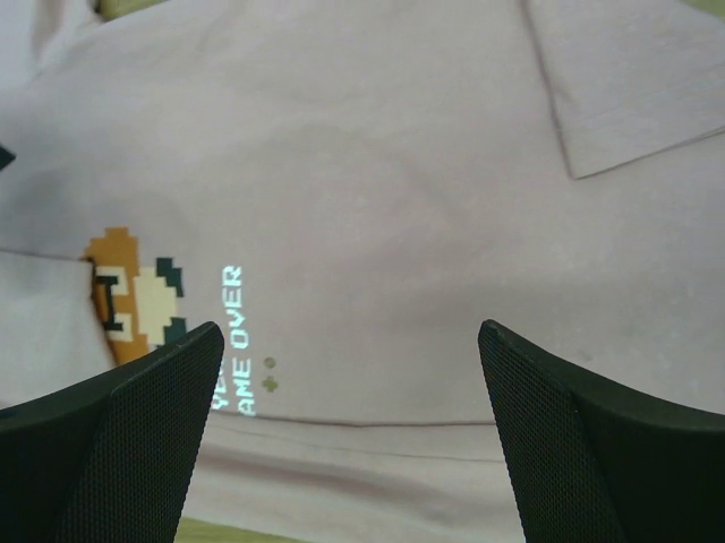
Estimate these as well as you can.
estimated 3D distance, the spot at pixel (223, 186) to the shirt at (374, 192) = 10.0 centimetres
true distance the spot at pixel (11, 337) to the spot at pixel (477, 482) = 37.8 centimetres
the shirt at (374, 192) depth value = 25.0 centimetres
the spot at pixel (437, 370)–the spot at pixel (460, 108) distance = 14.3 centimetres
